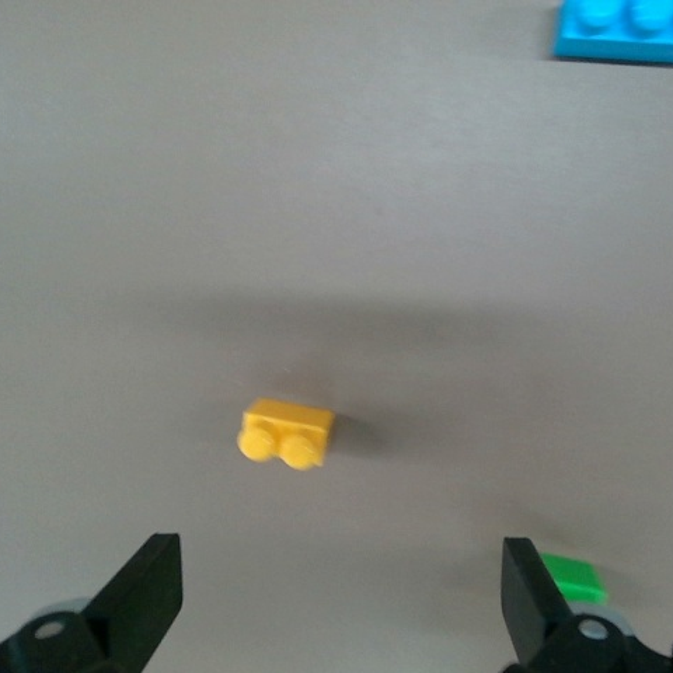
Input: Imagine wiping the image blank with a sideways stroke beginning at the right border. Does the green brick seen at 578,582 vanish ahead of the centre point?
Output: yes
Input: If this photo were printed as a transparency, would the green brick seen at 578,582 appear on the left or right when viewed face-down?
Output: left
